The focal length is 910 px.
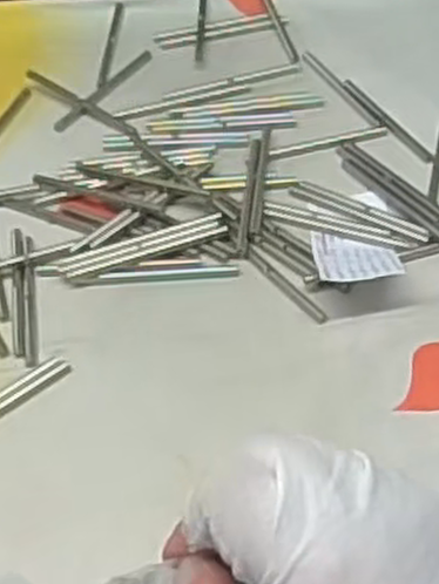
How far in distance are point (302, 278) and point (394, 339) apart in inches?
2.55

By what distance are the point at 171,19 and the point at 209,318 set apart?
0.271 meters

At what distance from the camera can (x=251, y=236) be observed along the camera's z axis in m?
0.528

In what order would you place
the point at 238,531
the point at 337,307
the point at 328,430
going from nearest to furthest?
the point at 238,531
the point at 328,430
the point at 337,307

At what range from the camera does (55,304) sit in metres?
0.520

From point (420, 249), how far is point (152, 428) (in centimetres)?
18.0

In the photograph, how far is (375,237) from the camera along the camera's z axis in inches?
20.38

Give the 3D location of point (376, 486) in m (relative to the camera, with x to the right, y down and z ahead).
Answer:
(0.048, 0.059, 0.272)

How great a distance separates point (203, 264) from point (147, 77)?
171mm

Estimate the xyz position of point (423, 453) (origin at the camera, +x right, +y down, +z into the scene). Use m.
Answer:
(0.099, 0.079, 0.435)

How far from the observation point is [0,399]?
0.486 m

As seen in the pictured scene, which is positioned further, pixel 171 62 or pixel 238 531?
pixel 171 62

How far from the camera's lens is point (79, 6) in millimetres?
690

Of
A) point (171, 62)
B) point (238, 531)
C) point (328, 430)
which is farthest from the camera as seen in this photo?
point (171, 62)

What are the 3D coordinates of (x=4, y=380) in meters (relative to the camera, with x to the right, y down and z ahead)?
(-0.110, 0.047, 0.493)

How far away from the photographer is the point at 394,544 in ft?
0.853

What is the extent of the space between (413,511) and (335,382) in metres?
0.195

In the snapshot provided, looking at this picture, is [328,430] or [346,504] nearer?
[346,504]

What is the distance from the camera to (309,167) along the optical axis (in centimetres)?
56.5

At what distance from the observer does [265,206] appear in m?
0.548

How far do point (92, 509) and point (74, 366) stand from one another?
0.276 feet

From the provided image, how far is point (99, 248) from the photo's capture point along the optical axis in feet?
1.761
